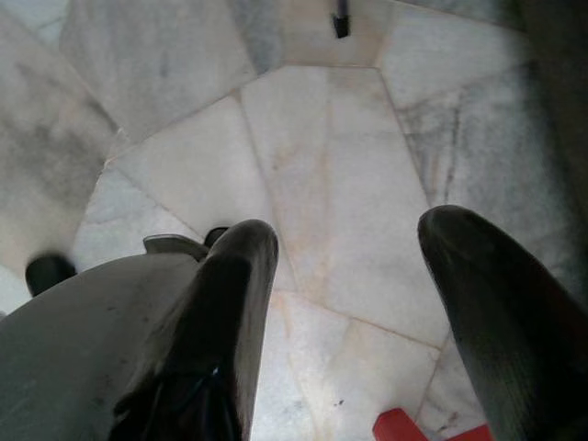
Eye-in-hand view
Estimate depth: the point at x=494, y=228. Use centimetres. Answer in a sentence.
=> From the viewpoint of this photo, the point at x=494, y=228 is 8.2 centimetres away.
Please give distance of the point at x=26, y=91 from the point at x=340, y=389. Use centimetres. Answer in a sentence.
=> A string stretched from the point at x=26, y=91 to the point at x=340, y=389 would measure 68.8 centimetres.
Guess how far the point at x=340, y=389 is from the lens. Use centimetres. Answer in a sentence.
=> The point at x=340, y=389 appears at a camera distance of 62.4 centimetres.
Can you measure the point at x=494, y=228 to the point at x=406, y=129? Use centimetres. Answer in a sentence.
=> The straight-line distance between the point at x=494, y=228 and the point at x=406, y=129 is 56.7 centimetres.
In this picture, how far from the camera is the point at x=36, y=145? Use centimetres. Answer in a sentence.
=> The camera is separated from the point at x=36, y=145 by 56.9 centimetres.
Camera distance of the point at x=406, y=129? Use centimetres. Answer in a sentence.
=> The point at x=406, y=129 appears at a camera distance of 61.0 centimetres.
The point at x=26, y=91 is how far from the camera? Use centimetres. Answer in a sentence.
=> The range from the camera to the point at x=26, y=91 is 56.6 centimetres.
